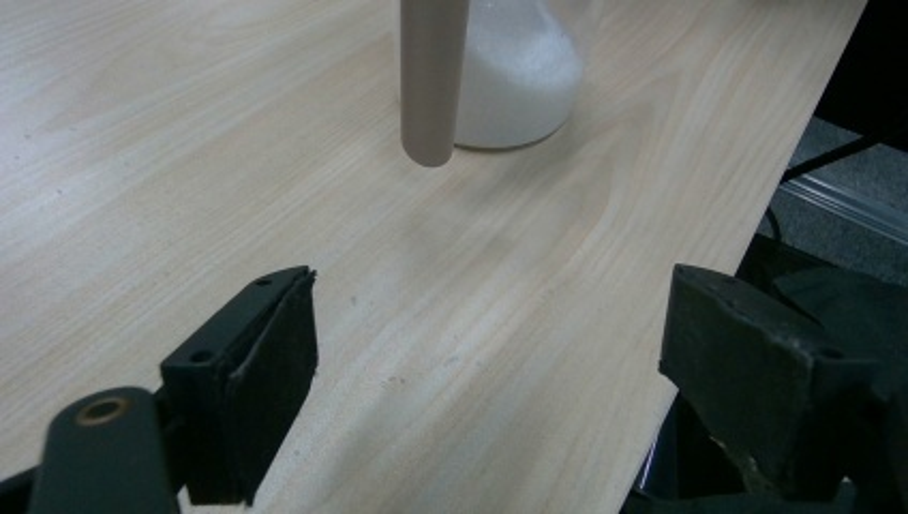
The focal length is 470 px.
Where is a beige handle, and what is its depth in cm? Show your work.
Pixel: (420, 103)
Endpoints: (401, 83), (459, 83)
Size in pixels = 459 - 401 = 58 px
Real size ≈ 1.7 cm
Depth = focal length × real size / size in pixels = 470 × 1.7 / 58 = 13.8 cm
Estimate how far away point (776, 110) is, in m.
0.217
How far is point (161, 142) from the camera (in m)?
0.184
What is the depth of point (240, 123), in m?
0.192
